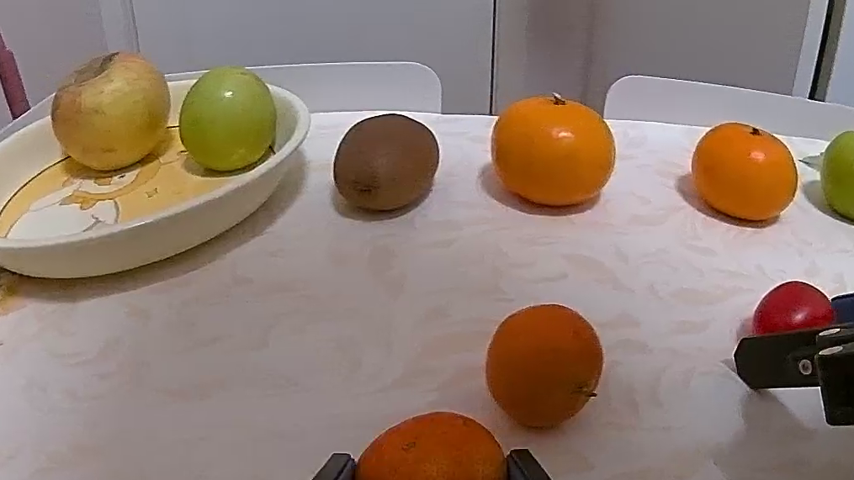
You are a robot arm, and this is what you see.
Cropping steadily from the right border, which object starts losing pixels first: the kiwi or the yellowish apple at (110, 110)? the kiwi
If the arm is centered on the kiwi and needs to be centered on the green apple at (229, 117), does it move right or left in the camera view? left
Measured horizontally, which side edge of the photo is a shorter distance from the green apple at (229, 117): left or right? left
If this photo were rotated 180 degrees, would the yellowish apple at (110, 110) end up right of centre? yes
